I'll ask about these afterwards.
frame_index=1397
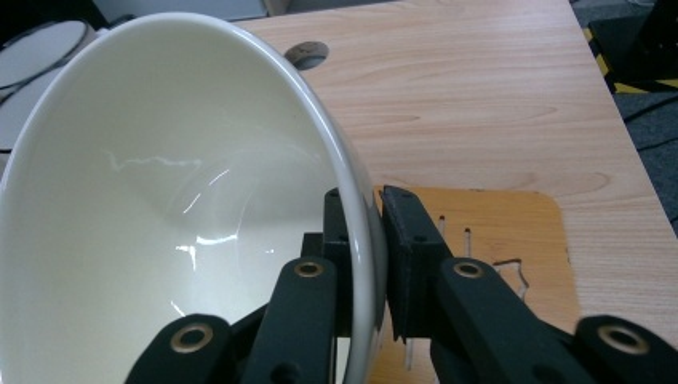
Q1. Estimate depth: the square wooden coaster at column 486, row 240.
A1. 0.203 m

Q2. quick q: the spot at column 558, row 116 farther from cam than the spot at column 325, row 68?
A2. No

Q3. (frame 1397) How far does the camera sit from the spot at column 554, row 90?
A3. 0.260 m

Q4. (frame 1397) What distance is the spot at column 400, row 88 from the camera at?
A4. 0.295 m

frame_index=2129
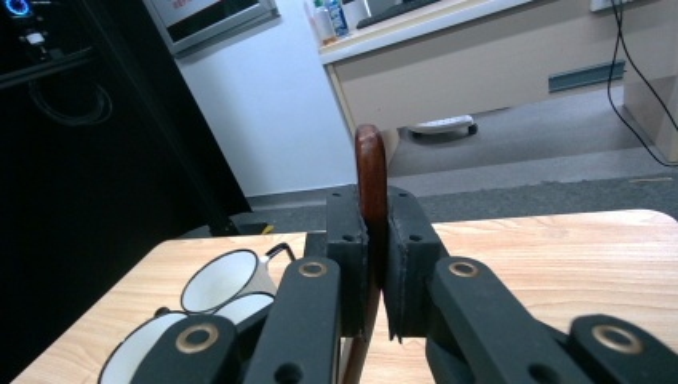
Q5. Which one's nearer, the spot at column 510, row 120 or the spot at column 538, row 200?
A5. The spot at column 538, row 200

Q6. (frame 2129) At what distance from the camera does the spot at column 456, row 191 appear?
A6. 1.487 m

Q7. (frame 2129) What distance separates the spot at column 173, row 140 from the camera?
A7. 1.524 m

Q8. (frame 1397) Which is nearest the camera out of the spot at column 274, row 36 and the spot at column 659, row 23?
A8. The spot at column 274, row 36

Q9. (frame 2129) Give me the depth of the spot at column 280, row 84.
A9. 1.557 m

